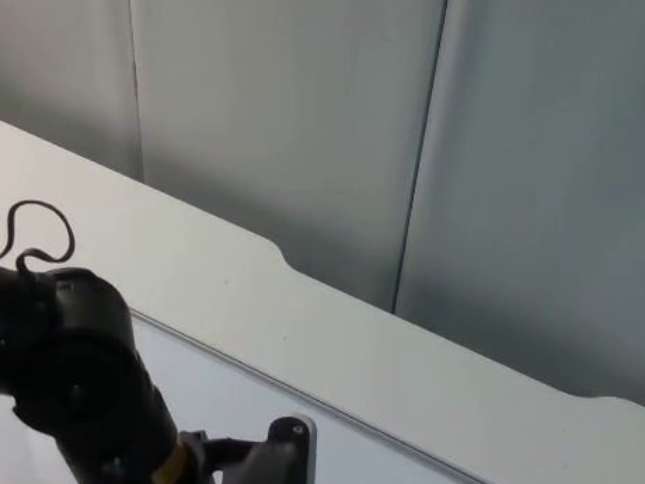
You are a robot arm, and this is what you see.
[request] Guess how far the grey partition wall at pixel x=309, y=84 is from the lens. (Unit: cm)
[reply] 91.1cm
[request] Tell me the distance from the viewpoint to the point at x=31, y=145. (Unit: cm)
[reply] 111.7cm
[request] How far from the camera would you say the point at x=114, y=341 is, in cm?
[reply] 38.1cm
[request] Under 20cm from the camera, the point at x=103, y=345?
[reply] No
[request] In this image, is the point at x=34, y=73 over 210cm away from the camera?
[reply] No
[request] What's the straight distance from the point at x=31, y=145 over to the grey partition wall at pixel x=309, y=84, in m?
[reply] 0.416m
